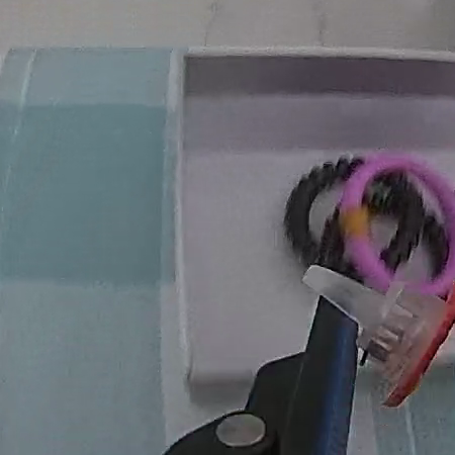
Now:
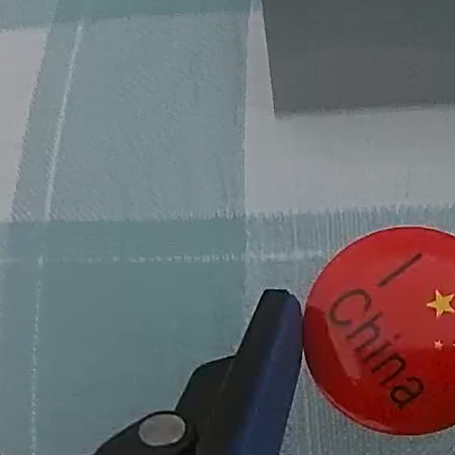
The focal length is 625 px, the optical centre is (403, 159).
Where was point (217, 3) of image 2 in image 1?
[130, 271]
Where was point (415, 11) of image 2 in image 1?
hidden
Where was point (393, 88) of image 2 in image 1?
hidden
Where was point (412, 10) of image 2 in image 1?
hidden
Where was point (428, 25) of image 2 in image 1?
hidden
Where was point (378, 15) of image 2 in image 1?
hidden
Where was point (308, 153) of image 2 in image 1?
hidden
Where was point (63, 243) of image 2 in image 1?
out of view
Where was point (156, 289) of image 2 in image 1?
out of view
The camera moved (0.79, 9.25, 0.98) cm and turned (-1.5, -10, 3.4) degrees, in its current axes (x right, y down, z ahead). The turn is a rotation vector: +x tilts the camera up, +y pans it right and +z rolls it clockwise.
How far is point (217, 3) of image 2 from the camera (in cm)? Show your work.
Match in image 1: (130, 271)
Lens distortion: too large to triangulate
Estimated depth ~ 20.8 cm
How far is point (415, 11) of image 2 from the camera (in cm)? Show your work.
Match in image 1: hidden, so can't triangulate
Estimated depth ~ 15.5 cm
